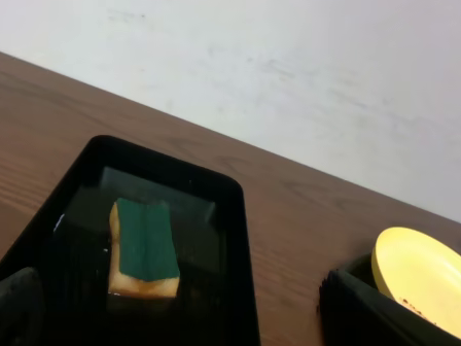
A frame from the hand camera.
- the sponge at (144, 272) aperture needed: 0.053 metres.
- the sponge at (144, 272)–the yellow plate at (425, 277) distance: 0.368 metres.
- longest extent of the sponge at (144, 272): 0.087 metres.
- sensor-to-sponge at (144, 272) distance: 0.269 metres.
